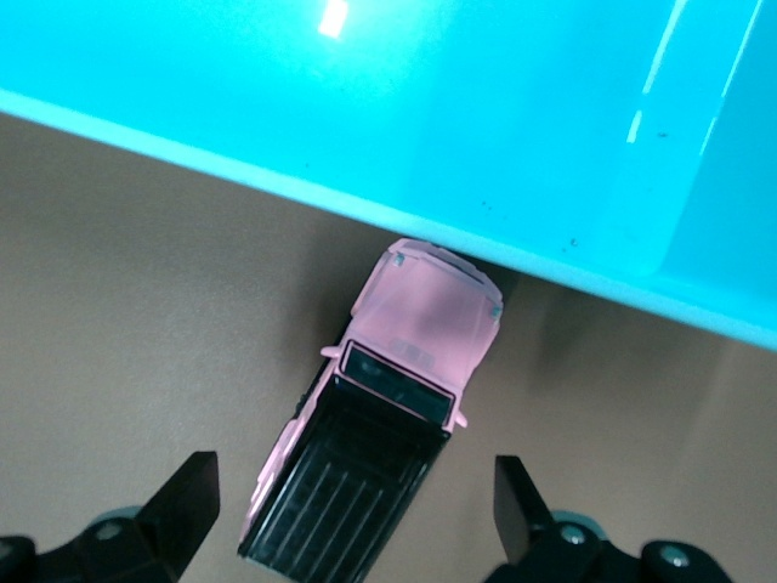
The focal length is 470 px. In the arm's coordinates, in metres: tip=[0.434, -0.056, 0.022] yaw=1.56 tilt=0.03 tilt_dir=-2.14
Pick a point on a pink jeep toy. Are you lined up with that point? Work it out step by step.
Pink jeep toy: at (349, 462)
Going straight down, the gripper lands at: (360, 464)
Gap right in the image ≈ -0.001 m
Gap up in the image ≈ 0.012 m
Image right, in the arm's axes = (cos(yaw), sin(yaw)) = (cos(1.56), sin(1.56)) = (0.011, 1.000)
Image up, in the arm's axes = (-sin(yaw), cos(yaw)) = (-1.000, 0.011)
Move = gap right × image right + gap up × image up = -0.001 × (0.011, 1.000) + 0.012 × (-1.000, 0.011) = (-0.012, -0.001) m
Target = tip + move = (0.434, -0.056) + (-0.012, -0.001) = (0.422, -0.057) m
Length of the move = √((-0.012)² + (-0.001)²) = 0.012 m
Lined up (within 0.02 m)? 0.012 < 0.02, so yes
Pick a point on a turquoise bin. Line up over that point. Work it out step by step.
Turquoise bin: at (578, 145)
Going straight down, the gripper lands at: (360, 464)
Gap right in the image ≈ 0.082 m
Gap up in the image ≈ 0.112 m
Image right, in the arm's axes = (cos(yaw), sin(yaw)) = (cos(1.56), sin(1.56)) = (0.011, 1.000)
Image up, in the arm's axes = (-sin(yaw), cos(yaw)) = (-1.000, 0.011)
Move = gap right × image right + gap up × image up = 0.082 × (0.011, 1.000) + 0.112 × (-1.000, 0.011) = (-0.111, 0.083) m
Target = tip + move = (0.434, -0.056) + (-0.111, 0.083) = (0.323, 0.027) m
Length of the move = √((-0.111)² + 0.083²) = 0.139 m
Lined up already (within 0.02 m)? 0.139 ≥ 0.02, so no
